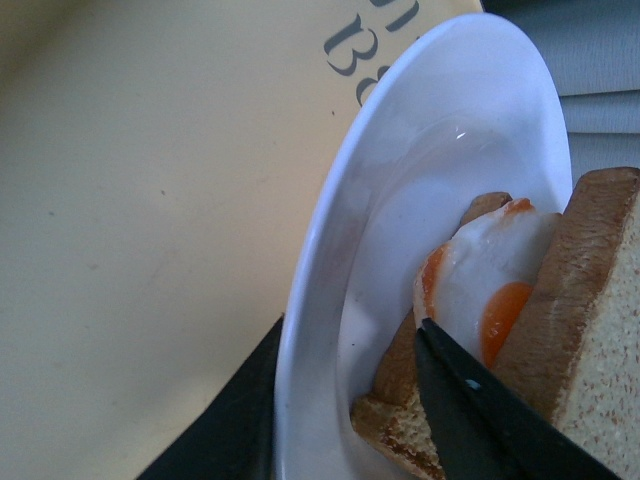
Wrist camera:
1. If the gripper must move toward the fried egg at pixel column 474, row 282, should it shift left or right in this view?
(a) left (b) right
(b)
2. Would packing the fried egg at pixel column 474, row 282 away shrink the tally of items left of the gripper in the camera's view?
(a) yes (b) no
(b)
